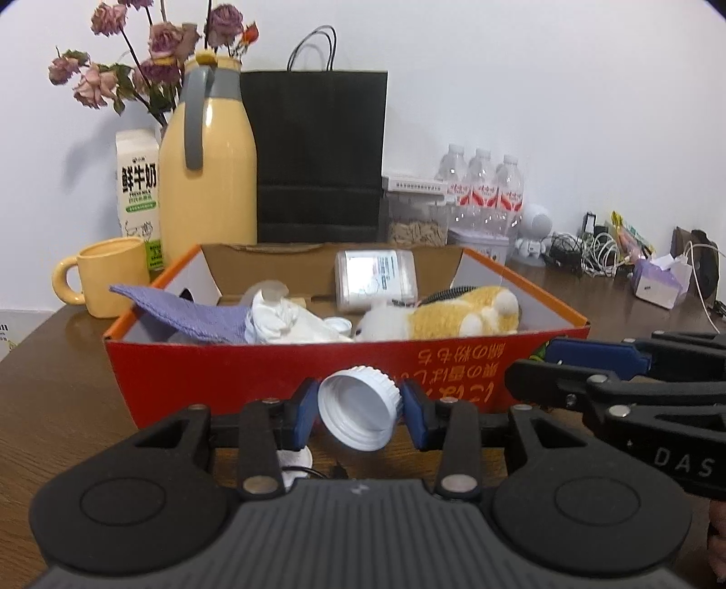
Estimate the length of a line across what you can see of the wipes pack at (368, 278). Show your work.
Real span: about 8.8 cm
Endpoints: (335, 282), (416, 274)
Span in the image = sqrt((416 - 335)^2 + (282 - 274)^2) = 81 px
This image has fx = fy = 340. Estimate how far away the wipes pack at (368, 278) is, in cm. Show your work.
Distance from the camera = focal length * real span / span in the image = 340 * 8.8 / 81 = 36.9 cm
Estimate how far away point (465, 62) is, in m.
0.549
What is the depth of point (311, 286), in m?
0.398
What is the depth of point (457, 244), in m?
0.576
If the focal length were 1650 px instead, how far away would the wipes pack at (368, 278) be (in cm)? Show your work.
Distance from the camera = focal length * real span / span in the image = 1650 * 8.8 / 81 = 179.3 cm
